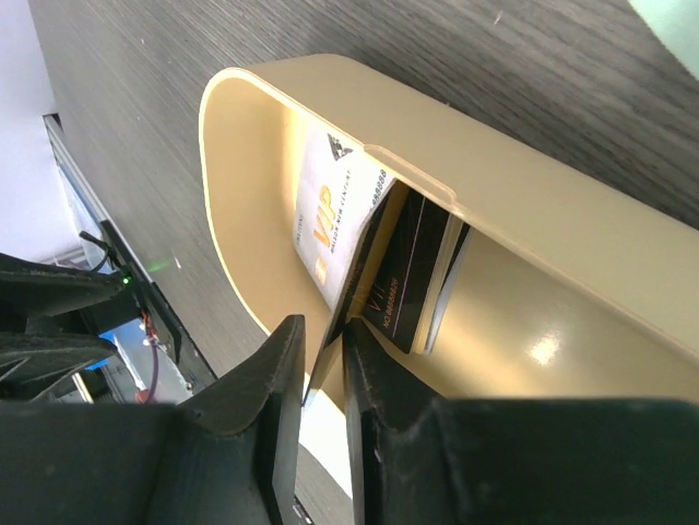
From the camera's point of view, is the black card located at x=413, y=275 or the tray wall located at x=529, y=209 farther away? Reply in plain English.

The black card, by depth.

Report the depth value at the point at x=504, y=211. Reply in plain English.

About 9.5 centimeters.

Camera-to-point at x=227, y=347 range? Reply in plain English.

Looks like 39.1 centimeters.

Measure the straight-line distance from the point at x=647, y=298 to the black card located at x=413, y=275. Reply in plain English.

Close to 7.9 centimeters.

distance from camera to the point at x=20, y=27? Reply in plain English.

Maybe 56.4 centimeters.

